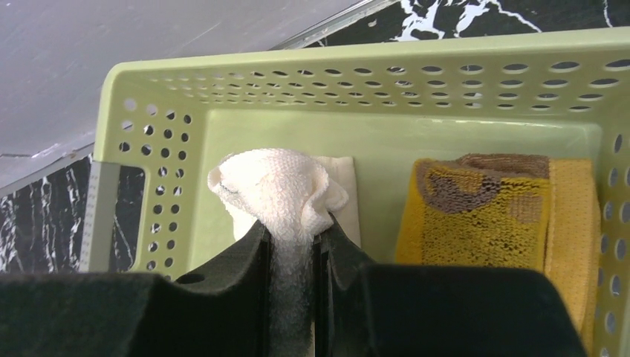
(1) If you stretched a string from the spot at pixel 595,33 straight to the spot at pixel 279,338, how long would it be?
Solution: 0.138 m.
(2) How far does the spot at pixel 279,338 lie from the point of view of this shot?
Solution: 0.103 m.
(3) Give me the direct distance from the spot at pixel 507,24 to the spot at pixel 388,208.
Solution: 0.125 m.
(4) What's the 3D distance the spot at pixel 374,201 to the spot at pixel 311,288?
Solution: 0.108 m.
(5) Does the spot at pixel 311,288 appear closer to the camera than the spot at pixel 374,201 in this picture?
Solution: Yes.
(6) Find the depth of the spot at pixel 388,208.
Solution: 0.203 m.
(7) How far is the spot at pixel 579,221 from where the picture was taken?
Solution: 0.132 m.
